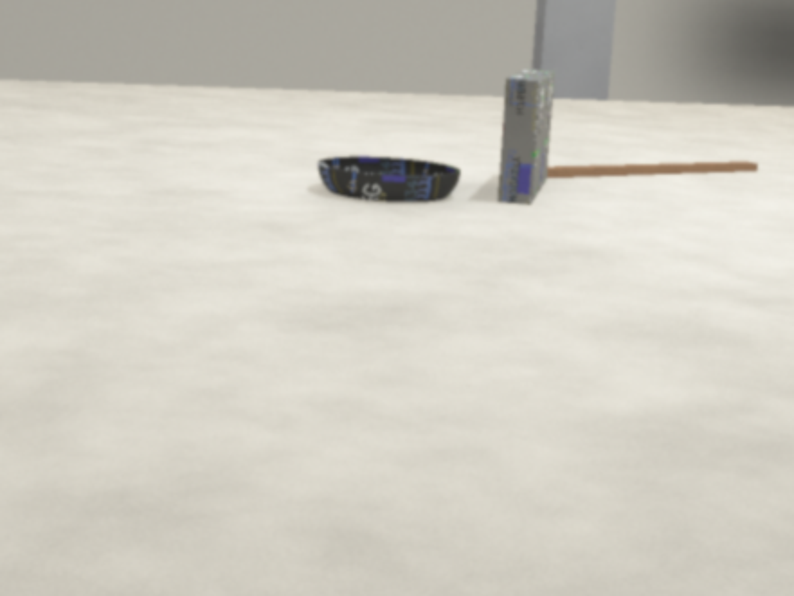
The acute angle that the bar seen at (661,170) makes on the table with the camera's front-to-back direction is 56°.
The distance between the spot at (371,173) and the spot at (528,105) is 3.6 inches.
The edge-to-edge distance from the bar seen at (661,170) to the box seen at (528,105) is 0.2 inches.
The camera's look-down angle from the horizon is 13°.
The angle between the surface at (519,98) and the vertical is 0°.
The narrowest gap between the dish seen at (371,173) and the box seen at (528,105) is 0.8 inches.
